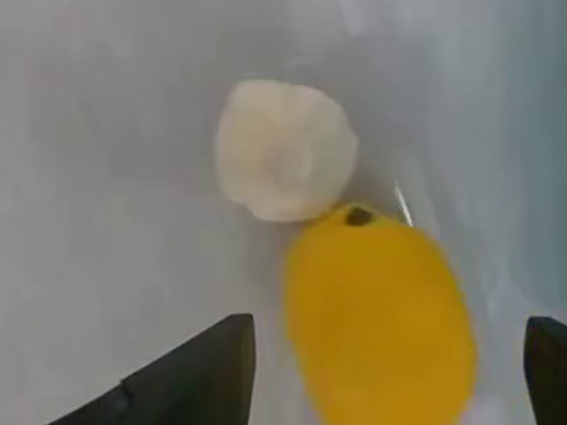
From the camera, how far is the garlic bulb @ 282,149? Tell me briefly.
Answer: The garlic bulb @ 282,149 sits about 12.5 centimetres away.
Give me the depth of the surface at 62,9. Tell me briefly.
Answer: I'd estimate 13.2 centimetres.
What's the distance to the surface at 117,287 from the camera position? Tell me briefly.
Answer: Around 15.7 centimetres.
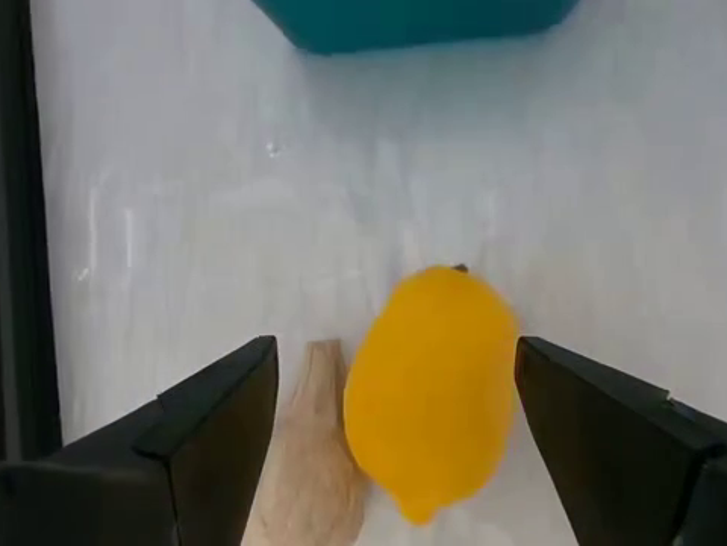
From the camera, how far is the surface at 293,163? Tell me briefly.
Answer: The surface at 293,163 sits about 18.5 centimetres away.
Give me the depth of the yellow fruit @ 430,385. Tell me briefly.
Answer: I'd estimate 12.7 centimetres.
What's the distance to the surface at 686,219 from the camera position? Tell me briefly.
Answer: Around 15.3 centimetres.
